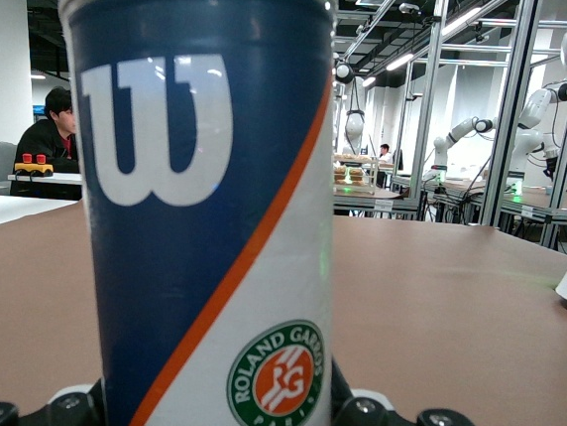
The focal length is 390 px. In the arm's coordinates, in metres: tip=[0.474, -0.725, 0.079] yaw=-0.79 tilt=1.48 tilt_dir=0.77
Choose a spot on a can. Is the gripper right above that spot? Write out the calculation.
Can: at (202, 87)
Spot straight below the gripper: below the picture
Gap right in the picture ≈ -0.005 m
Gap up in the picture ≈ -0.068 m (as if seen from straight overhead; perspective puts the point's pixel above the landing spot)
Picture right, in the arm's axes = (cos(yaw), sin(yaw)) = (cos(-0.79), sin(-0.79)) = (0.704, -0.710)
Picture up, in the arm's axes = (-sin(yaw), cos(yaw)) = (0.710, 0.704)
Move = gap right × picture right + gap up × picture up = -0.005 × (0.704, -0.710) + (-0.068) × (0.710, 0.704) = (-0.052, -0.044) m
Target = tip + move = (0.474, -0.725) + (-0.052, -0.044) = (0.422, -0.769) m
Distance to move = √((-0.052)² + (-0.044)²) = 0.068 m
Lined up (within 0.02 m)? 0.068 ≥ 0.02, so no
